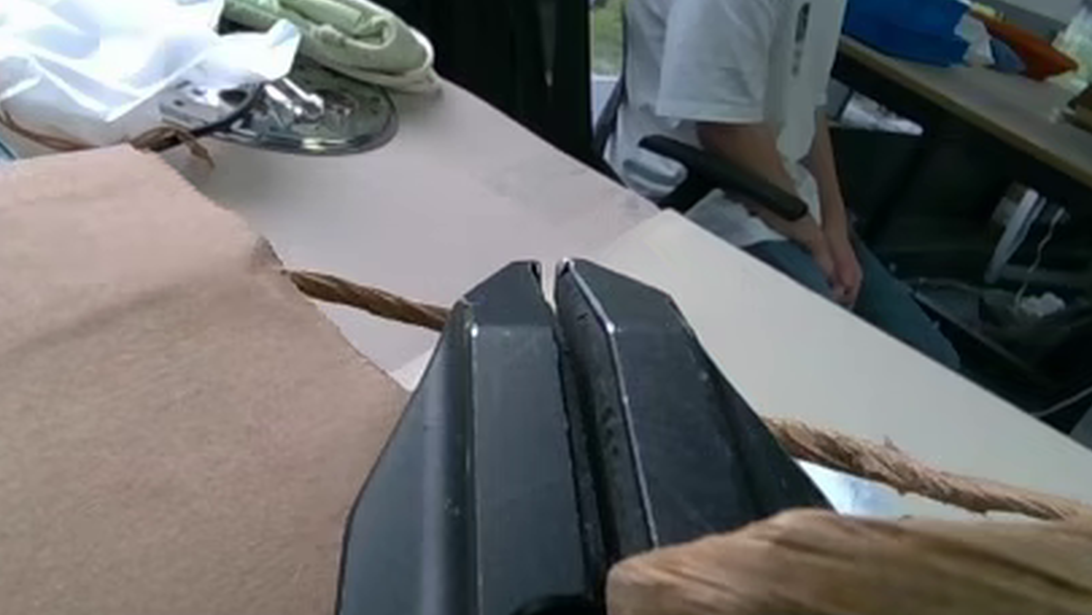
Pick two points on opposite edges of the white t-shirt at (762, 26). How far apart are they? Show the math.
Actual size: about 26.9 cm
Opposite edges: (627, 8), (838, 37)
Apparent size = sqrt((838 - 627)^2 + (37 - 8)^2) = 213 px
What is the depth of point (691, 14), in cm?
118.1
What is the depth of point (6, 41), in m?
0.446
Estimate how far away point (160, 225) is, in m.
0.146
